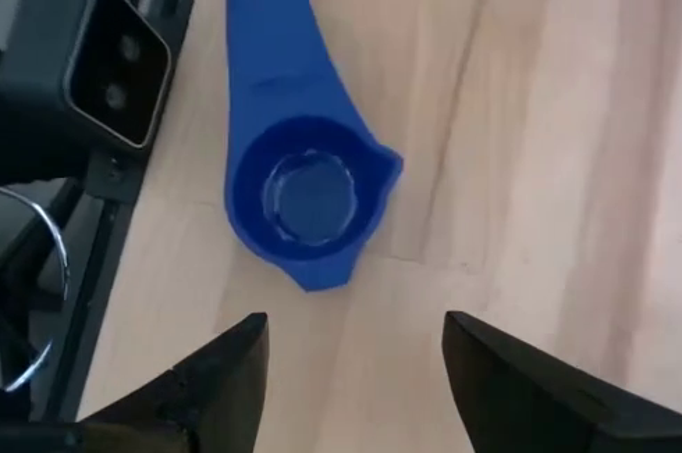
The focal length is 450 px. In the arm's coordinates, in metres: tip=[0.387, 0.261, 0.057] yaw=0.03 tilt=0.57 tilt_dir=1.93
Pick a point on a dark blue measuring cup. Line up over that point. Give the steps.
Dark blue measuring cup: at (313, 173)
Going straight down, the gripper lands at: (370, 330)
Offset right in the picture ~ -0.019 m
Offset up in the picture ~ 0.057 m
Picture right, in the arm's axes = (cos(yaw), sin(yaw)) = (cos(0.03), sin(0.03)) = (1.000, 0.030)
Picture up, in the arm's axes = (-sin(yaw), cos(yaw)) = (-0.030, 1.000)
Move = offset right * picture right + offset up * picture up = -0.019 * (1.000, 0.030) + 0.057 * (-0.030, 1.000) = (-0.021, 0.056) m
Goal = tip + move = (0.387, 0.261) + (-0.021, 0.056) = (0.366, 0.317) m
Distance to move = sqrt((-0.021)**2 + 0.056**2) = 0.060 m
Lined up already (within 0.02 m)? 0.060 >= 0.02, so no
